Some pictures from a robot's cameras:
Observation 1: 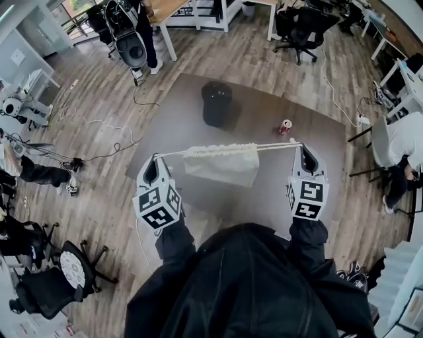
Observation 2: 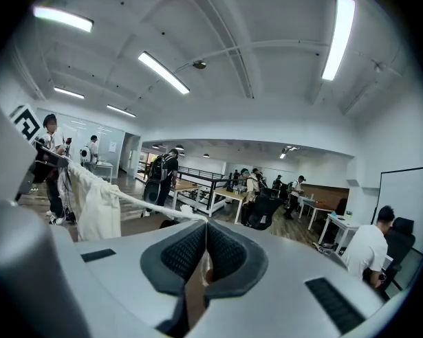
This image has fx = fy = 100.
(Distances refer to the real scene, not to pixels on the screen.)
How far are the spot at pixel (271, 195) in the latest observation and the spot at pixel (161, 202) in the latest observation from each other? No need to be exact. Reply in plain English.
Straight-line distance, the spot at pixel (271, 195) in the latest observation to the spot at pixel (161, 202) in the latest observation: 2.0 meters.
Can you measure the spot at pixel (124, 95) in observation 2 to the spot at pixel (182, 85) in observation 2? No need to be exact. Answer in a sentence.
A straight line from the spot at pixel (124, 95) in observation 2 to the spot at pixel (182, 85) in observation 2 would be 3.3 meters long.
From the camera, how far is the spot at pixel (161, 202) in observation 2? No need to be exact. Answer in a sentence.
The spot at pixel (161, 202) in observation 2 lies at roughly 1.9 meters from the camera.
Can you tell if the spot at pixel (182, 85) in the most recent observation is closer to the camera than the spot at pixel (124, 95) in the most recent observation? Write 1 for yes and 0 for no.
1
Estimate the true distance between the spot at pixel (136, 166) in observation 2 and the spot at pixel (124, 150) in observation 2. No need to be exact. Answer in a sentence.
The straight-line distance between the spot at pixel (136, 166) in observation 2 and the spot at pixel (124, 150) in observation 2 is 1.9 meters.
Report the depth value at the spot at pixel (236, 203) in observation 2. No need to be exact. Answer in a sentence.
The spot at pixel (236, 203) in observation 2 sits 4.2 meters from the camera.
